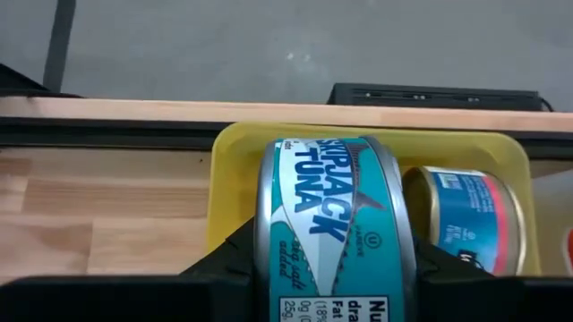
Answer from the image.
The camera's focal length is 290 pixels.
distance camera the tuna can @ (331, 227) Looks like 6.2 cm.
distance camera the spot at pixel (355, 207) Looks like 6.6 cm.
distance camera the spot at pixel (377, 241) Looks like 6.2 cm.
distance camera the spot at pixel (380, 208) Looks like 6.6 cm.
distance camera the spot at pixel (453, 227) Looks like 14.3 cm.
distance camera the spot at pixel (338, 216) Looks like 6.4 cm.
